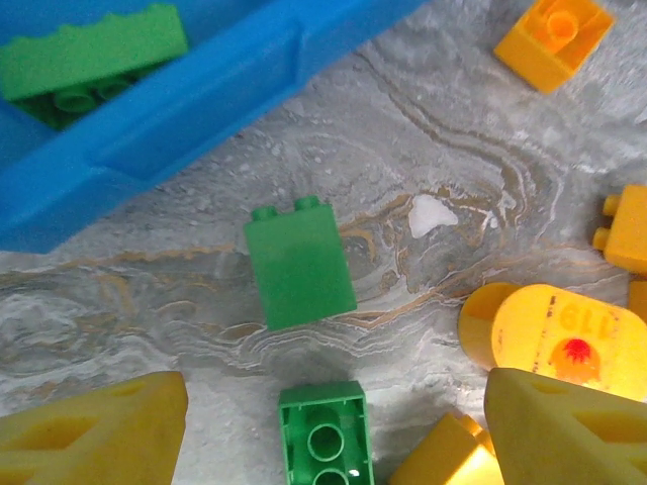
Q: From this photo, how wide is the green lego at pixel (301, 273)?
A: 3.1 centimetres.
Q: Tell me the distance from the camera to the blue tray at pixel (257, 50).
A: 12.0 centimetres.
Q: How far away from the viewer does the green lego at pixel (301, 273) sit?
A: 13.6 centimetres.
